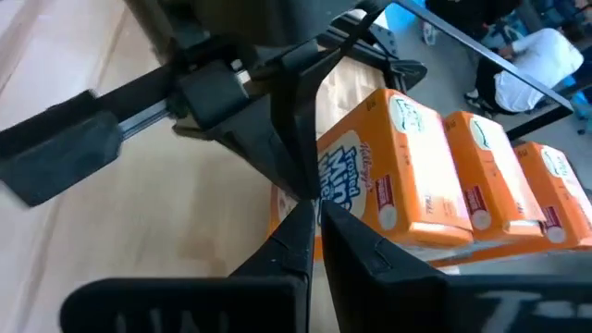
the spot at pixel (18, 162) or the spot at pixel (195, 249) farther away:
spot at pixel (195, 249)
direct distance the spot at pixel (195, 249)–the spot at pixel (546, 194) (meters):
0.247
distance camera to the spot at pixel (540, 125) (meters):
0.257
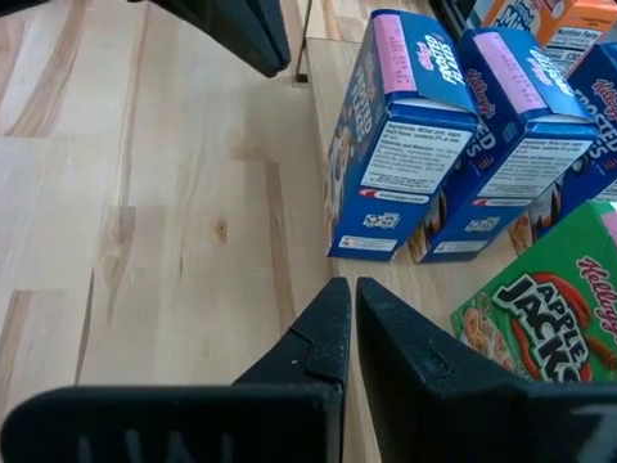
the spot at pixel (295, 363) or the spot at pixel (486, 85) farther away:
spot at pixel (486, 85)
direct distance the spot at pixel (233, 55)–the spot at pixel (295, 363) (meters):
0.413
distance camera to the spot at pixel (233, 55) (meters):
0.420
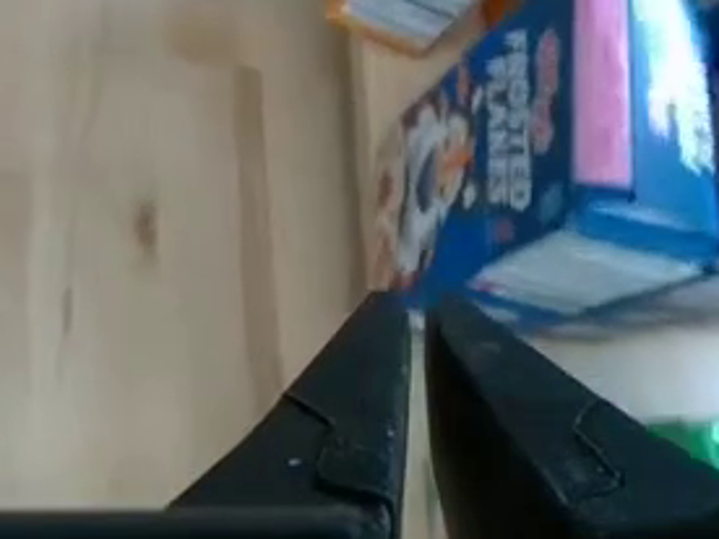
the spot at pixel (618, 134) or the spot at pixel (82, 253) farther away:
spot at pixel (82, 253)
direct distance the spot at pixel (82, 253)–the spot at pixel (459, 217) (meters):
0.141
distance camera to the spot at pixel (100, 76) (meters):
0.315
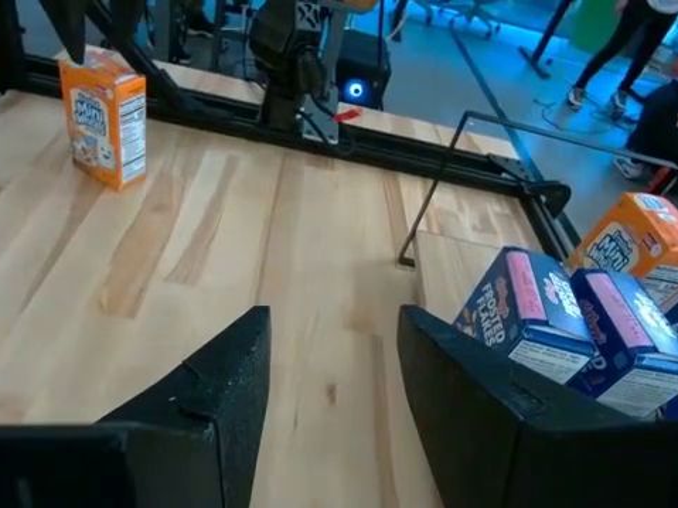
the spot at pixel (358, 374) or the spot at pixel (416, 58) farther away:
spot at pixel (416, 58)
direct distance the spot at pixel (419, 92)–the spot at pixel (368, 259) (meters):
2.805
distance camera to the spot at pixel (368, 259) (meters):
0.509
